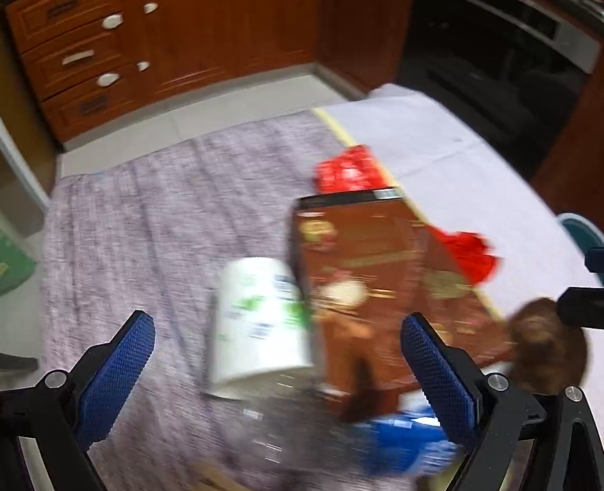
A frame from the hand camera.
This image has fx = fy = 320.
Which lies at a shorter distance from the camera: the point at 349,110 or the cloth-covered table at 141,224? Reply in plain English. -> The cloth-covered table at 141,224 is closer to the camera.
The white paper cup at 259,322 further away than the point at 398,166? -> nope
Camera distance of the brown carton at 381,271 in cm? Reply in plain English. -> It's about 19.4 cm away.
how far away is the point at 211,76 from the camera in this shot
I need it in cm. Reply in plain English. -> Its depth is about 113.4 cm.
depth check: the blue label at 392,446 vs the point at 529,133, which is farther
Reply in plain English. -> The farther one is the point at 529,133.
